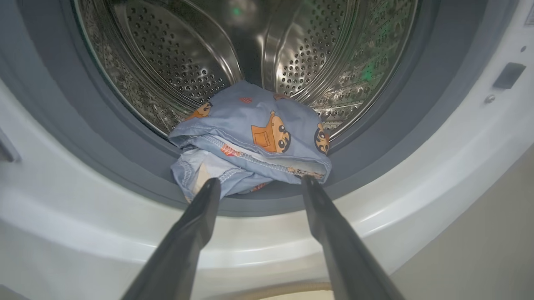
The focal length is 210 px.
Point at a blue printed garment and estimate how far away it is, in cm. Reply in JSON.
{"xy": [251, 138], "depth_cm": 20.9}
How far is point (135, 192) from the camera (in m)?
0.168
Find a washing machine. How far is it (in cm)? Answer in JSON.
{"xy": [409, 69], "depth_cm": 21.2}
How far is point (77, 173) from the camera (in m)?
0.146
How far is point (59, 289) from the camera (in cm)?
21.2
